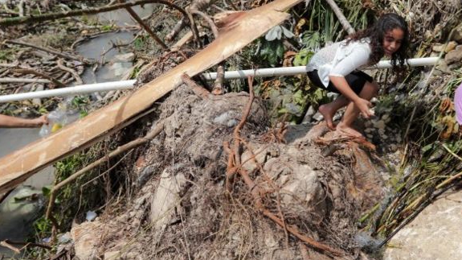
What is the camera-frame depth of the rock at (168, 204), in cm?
245.3
